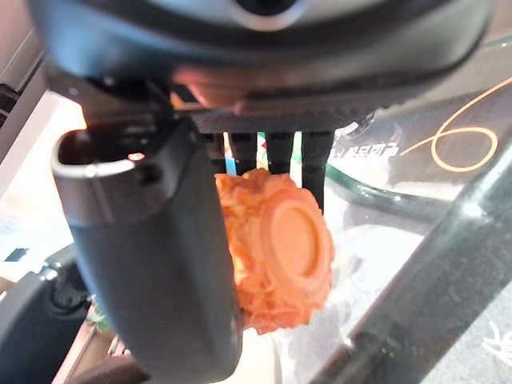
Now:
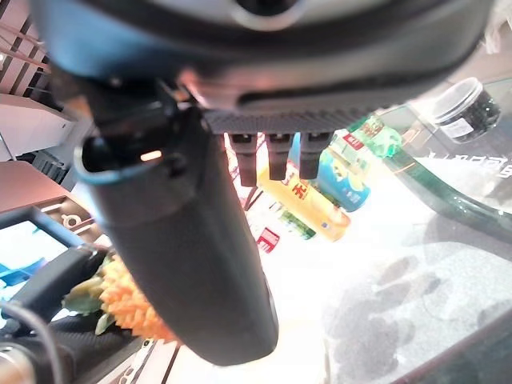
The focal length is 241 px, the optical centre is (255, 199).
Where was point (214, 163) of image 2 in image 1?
on the gripper
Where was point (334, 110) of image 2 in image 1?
on the gripper
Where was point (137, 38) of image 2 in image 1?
on the gripper
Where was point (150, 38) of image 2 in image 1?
on the gripper
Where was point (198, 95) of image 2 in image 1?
on the gripper
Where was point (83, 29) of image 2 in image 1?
on the gripper
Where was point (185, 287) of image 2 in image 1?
on the gripper
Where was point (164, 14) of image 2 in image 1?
on the gripper
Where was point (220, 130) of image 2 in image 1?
on the gripper
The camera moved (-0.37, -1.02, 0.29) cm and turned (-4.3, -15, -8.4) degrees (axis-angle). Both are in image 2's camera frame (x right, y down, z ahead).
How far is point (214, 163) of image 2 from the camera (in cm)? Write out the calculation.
Match in image 1: it moves with the camera, so can't triangulate
Estimated depth ≈ 6.5 cm
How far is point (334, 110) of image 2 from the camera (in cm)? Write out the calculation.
Match in image 1: it moves with the camera, so can't triangulate
Estimated depth ≈ 6.0 cm
